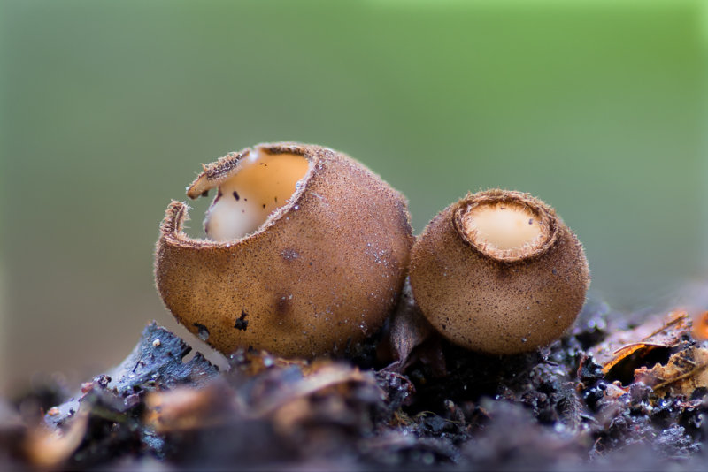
Input: In this photo, does the mushroom rim @ <226, 172> lie less than 4 centimetres from the point the shot was taken from?
Output: No
Input: What's the camera depth reading for the small brown mushroom @ <286, 253>? Answer in centimeters.
Output: 6.6 centimetres
Input: Find the distance between the decaying leaf @ <642, 339> and the camera. Answer in centimeters.
Output: 7.5 centimetres
Input: Quick one: depth of pixel <546, 287>? Answer in centimeters.
Output: 6.6 centimetres
Input: Where along the depth axis is pixel <697, 405>, counting from the camera? Answer in centimeters.
Output: 6.5 centimetres
